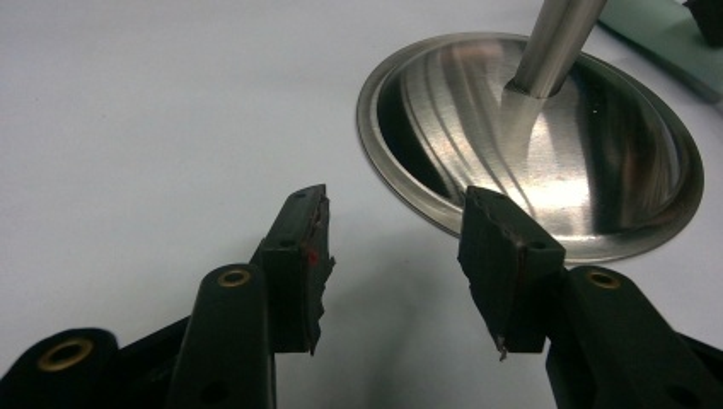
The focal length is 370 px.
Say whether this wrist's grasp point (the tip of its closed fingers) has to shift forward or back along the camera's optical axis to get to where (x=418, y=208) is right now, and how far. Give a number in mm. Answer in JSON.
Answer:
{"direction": "forward", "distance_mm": 19}

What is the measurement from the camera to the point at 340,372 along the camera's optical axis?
3.94 inches

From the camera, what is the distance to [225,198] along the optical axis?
0.135 m

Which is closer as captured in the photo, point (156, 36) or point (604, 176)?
point (604, 176)

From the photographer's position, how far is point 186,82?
0.176 metres

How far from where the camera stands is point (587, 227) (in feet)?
0.418

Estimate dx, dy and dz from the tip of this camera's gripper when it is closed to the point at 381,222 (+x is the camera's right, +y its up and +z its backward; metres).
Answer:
(-0.003, 0.000, -0.017)

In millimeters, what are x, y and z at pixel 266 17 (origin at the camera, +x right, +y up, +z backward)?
(-54, 109, -215)

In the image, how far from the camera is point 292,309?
68mm

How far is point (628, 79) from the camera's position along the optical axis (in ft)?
0.589

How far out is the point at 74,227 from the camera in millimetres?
126

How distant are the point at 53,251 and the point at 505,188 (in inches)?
6.17

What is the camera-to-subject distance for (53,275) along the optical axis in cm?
11.5

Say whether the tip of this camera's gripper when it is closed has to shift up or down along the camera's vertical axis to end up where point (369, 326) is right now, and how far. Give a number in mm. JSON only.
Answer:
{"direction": "down", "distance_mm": 29}

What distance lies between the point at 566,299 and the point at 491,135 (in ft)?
0.329

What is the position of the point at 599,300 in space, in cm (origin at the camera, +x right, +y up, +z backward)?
(3.8, -1.5, -5.7)

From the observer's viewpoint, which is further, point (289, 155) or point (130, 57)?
point (130, 57)

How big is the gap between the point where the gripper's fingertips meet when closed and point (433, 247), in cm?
2.0

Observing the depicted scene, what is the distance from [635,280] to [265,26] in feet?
0.695

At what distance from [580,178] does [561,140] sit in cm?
1.9

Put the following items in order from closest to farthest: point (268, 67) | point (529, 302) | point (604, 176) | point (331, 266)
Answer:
point (529, 302), point (331, 266), point (604, 176), point (268, 67)

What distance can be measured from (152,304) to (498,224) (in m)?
0.101

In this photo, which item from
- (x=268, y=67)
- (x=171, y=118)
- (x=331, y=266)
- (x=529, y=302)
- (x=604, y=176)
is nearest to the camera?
(x=529, y=302)

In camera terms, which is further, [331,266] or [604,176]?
[604,176]

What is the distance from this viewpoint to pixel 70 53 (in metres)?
0.189

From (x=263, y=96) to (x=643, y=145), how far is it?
0.543 ft

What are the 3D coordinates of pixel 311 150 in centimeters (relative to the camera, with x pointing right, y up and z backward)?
(-2.0, 2.2, -15.0)
